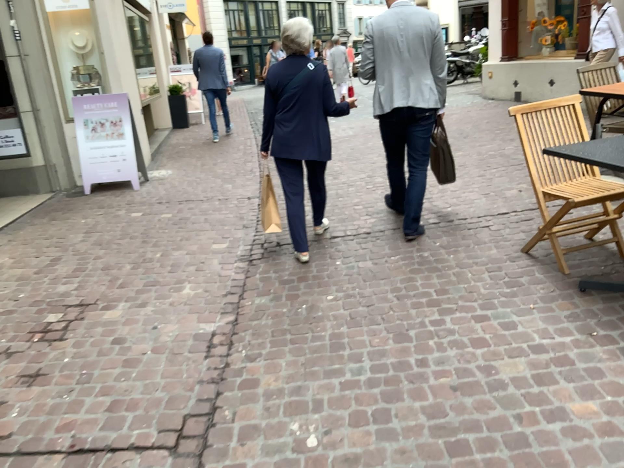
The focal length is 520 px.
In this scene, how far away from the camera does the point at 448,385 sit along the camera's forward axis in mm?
2170

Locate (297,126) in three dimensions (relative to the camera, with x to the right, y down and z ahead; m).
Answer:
(-0.06, -0.72, 3.47)

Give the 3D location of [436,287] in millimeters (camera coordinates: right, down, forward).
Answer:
(748, 308, 2992)

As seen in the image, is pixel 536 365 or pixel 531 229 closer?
pixel 536 365

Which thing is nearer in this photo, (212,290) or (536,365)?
(536,365)

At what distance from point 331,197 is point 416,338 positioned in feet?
8.51

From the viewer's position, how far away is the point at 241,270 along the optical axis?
12.0 ft

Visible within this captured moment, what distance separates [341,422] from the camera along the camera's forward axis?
206 cm

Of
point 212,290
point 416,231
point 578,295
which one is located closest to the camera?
point 578,295

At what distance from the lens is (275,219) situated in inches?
175

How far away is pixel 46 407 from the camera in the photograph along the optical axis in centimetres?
234

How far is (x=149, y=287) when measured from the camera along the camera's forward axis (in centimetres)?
348

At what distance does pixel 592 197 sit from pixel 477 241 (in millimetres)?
853

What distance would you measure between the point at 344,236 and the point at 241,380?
5.97 ft

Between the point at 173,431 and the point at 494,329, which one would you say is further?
the point at 494,329

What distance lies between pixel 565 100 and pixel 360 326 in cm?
191

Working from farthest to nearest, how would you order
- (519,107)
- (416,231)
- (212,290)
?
1. (416,231)
2. (212,290)
3. (519,107)

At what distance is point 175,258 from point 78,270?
70cm

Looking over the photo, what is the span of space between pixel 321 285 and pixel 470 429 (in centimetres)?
149

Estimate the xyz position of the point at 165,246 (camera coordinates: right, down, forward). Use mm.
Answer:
(-1142, 97, 4211)

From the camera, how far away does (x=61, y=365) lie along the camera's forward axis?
8.68ft

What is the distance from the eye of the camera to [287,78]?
339 centimetres

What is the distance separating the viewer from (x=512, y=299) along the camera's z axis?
274cm
